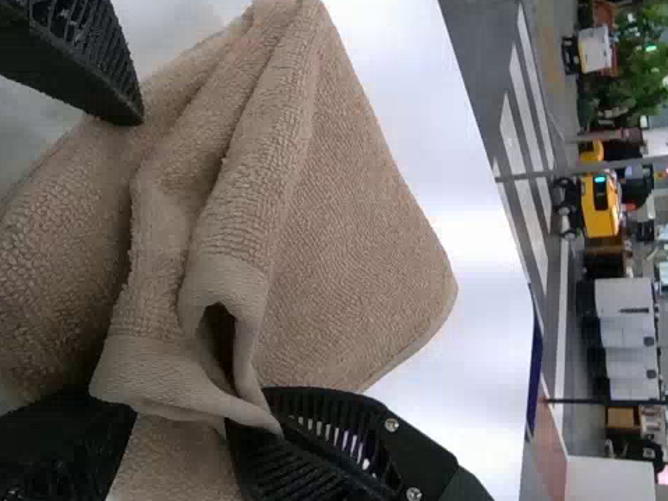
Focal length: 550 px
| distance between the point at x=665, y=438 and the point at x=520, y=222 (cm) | 561.8 |
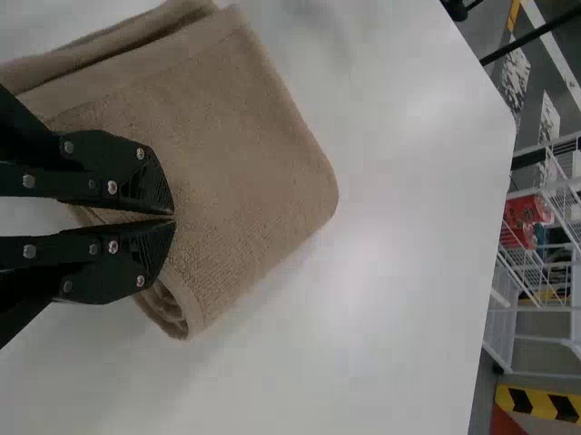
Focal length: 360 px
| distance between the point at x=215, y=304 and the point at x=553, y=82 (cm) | 525.1 |
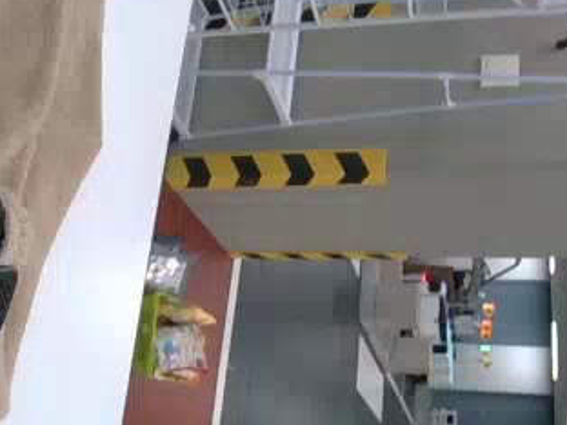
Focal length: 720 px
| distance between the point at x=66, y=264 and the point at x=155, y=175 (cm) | 17.2 |
